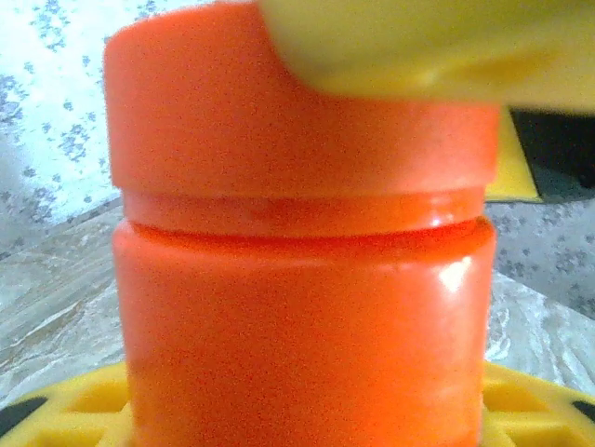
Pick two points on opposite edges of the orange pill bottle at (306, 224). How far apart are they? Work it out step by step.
True size ~ 5.6 cm
Endpoints: (120, 224), (489, 224)
Size in pixels = 489 - 120 = 369 px
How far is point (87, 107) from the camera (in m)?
0.434
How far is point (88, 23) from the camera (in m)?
0.393
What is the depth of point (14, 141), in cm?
38.3
